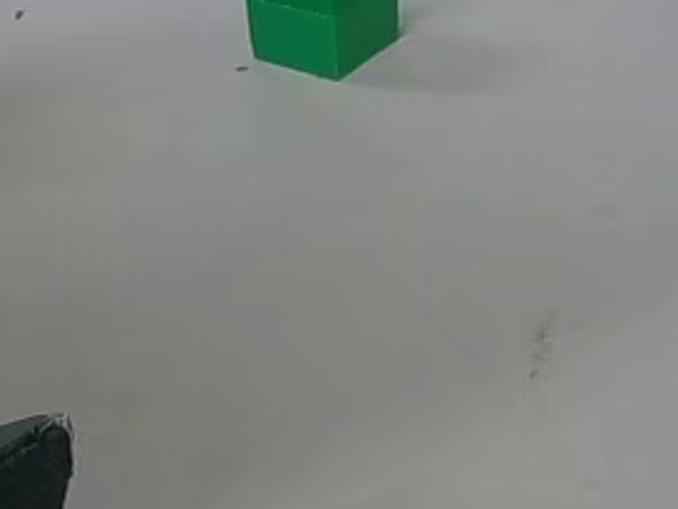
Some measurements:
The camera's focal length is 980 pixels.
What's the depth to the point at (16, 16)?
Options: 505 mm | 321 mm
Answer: 321 mm
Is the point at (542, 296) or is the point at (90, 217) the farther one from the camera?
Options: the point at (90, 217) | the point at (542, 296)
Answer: the point at (90, 217)
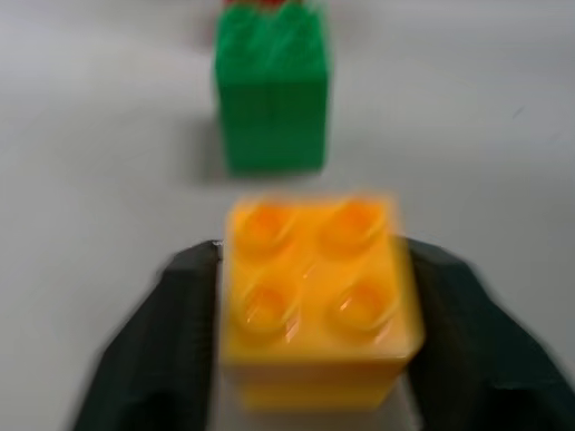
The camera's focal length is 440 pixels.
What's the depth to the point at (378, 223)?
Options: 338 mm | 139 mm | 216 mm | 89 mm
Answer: 89 mm
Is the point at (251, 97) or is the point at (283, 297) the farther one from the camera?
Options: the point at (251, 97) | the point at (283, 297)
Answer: the point at (251, 97)
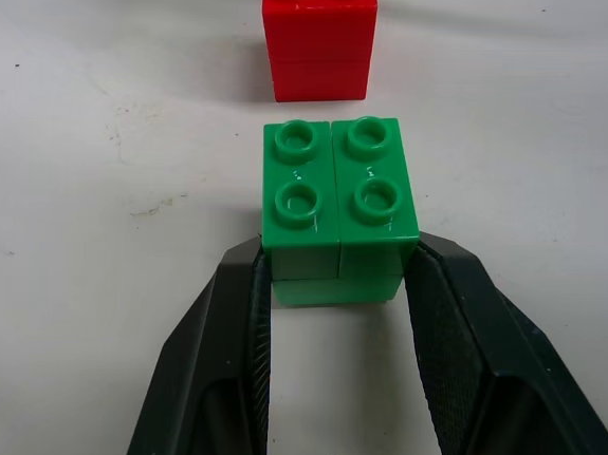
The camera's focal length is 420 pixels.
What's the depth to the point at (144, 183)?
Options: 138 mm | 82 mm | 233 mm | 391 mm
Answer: 138 mm
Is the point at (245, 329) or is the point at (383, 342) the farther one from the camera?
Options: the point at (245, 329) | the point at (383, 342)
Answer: the point at (383, 342)
